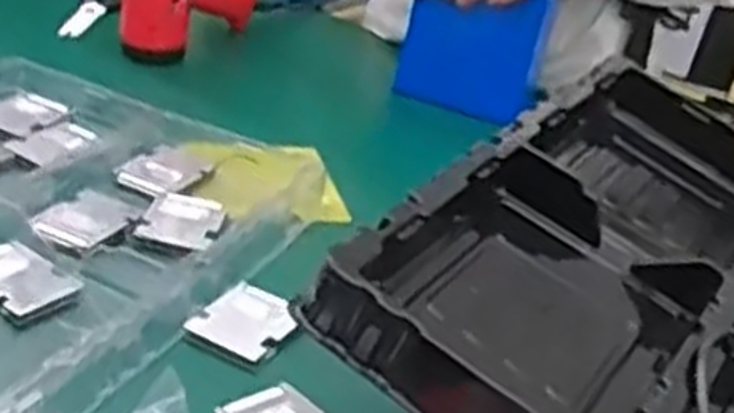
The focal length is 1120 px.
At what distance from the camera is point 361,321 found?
21.01 inches

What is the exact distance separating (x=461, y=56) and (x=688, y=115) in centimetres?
32.5

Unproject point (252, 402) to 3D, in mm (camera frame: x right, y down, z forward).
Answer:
(-71, 122, 687)

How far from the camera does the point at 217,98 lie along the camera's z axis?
1381mm

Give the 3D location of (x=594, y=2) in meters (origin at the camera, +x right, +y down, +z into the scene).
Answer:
(0.236, -0.212, 1.229)

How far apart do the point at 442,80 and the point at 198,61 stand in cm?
30.1

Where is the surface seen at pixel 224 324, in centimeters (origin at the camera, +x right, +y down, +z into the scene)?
(-9.9, 8.1, 76.3)

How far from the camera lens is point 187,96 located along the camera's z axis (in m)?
1.338

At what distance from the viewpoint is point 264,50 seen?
54.87 inches

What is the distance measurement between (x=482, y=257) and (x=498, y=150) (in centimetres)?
7.3

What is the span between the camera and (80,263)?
2.595 feet

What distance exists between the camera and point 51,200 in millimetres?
851

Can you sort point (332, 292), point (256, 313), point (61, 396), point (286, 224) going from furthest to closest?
point (286, 224) > point (256, 313) > point (61, 396) > point (332, 292)

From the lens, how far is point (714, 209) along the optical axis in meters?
0.851

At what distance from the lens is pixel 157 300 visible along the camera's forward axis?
0.730m

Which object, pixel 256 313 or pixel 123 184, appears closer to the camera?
pixel 256 313

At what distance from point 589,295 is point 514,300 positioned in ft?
0.211

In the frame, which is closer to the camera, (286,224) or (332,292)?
(332,292)

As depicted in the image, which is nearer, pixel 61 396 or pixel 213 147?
pixel 61 396

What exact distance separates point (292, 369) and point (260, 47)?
727mm

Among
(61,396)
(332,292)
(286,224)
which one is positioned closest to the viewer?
(332,292)

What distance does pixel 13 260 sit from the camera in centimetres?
77.5

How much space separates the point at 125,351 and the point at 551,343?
0.272 meters
